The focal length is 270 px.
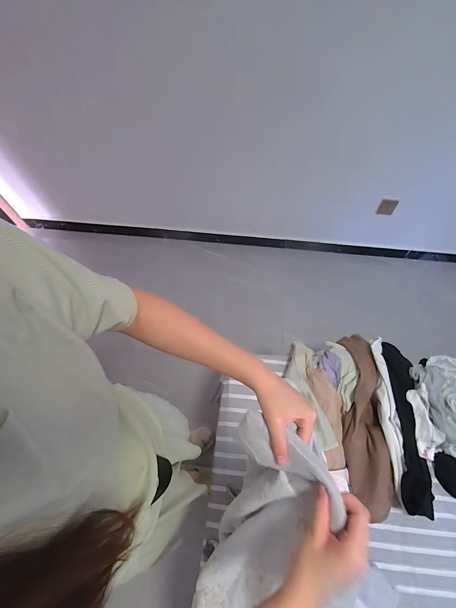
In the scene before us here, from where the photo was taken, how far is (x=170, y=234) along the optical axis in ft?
6.236

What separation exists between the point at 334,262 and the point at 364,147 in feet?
2.578

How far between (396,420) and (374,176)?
3.669 ft

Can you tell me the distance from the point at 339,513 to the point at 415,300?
1842 millimetres

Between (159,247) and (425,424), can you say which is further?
(159,247)

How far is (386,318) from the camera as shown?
5.704 ft

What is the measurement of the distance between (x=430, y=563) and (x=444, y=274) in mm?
1627

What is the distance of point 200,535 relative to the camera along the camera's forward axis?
3.113 feet

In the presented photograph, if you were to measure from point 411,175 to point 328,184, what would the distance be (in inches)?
16.06

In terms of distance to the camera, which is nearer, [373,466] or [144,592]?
[373,466]

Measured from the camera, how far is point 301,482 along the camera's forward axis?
29.5 centimetres

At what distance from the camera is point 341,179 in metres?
1.290

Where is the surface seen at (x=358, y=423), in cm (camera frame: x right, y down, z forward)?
(39.6, 36.1, 71.8)

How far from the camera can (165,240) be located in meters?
1.942

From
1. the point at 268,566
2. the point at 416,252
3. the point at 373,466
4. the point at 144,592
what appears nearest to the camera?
the point at 268,566

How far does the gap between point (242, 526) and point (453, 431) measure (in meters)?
0.699

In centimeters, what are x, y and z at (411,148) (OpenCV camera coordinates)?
(81.5, -66.7, 117.6)

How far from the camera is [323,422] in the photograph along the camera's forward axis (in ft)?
2.343

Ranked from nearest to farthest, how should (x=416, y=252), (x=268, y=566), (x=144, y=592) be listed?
(x=268, y=566) → (x=144, y=592) → (x=416, y=252)

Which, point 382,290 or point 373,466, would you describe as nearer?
point 373,466

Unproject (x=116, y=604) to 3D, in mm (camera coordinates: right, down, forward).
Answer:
(-454, 1244, 997)

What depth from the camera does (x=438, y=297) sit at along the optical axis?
162.3cm

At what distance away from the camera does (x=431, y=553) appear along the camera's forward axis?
0.584 metres
